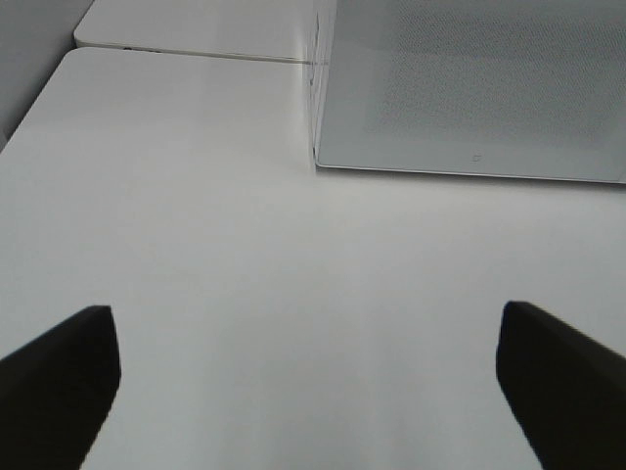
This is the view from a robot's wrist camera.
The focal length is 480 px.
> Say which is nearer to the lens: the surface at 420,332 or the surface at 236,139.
The surface at 420,332.
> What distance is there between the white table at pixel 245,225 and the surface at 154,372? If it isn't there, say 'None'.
16.1 centimetres.
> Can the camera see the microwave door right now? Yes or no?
No.
